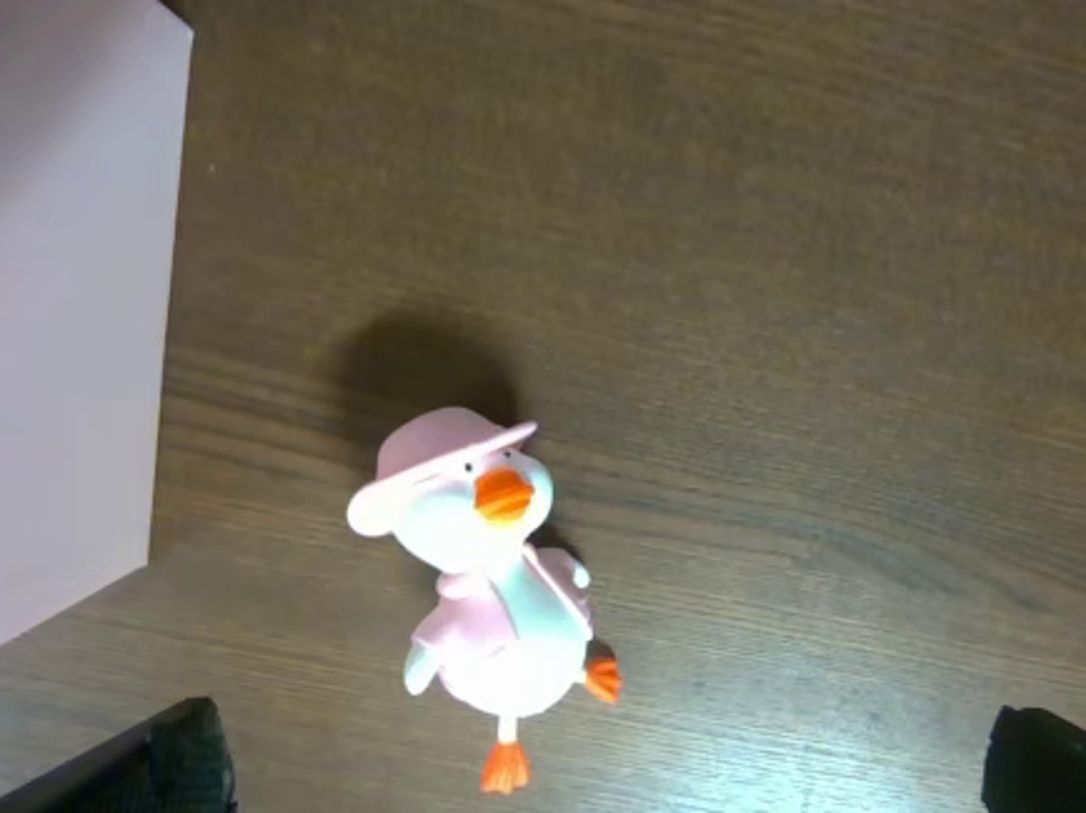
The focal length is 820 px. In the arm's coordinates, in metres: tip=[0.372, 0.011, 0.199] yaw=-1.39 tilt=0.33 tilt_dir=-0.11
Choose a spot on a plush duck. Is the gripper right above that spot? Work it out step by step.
Plush duck: at (456, 496)
Going straight down, the gripper lands at: (565, 480)
Error right in the picture ~ -0.034 m
Error up in the picture ~ 0.003 m
Picture right, in the arm's axes = (cos(yaw), sin(yaw)) = (cos(-1.39), sin(-1.39)) = (0.180, -0.984)
Picture up, in the arm's axes = (-sin(yaw), cos(yaw)) = (0.984, 0.180)
Move = error right * picture right + error up * picture up = -0.034 * (0.180, -0.984) + 0.003 * (0.984, 0.180) = (-0.003, 0.034) m
Goal = tip + move = (0.372, 0.011) + (-0.003, 0.034) = (0.369, 0.045) m
Distance to move = sqrt((-0.003)**2 + 0.034**2) = 0.034 m
Lined up (within 0.02 m)? 0.034 >= 0.02, so no
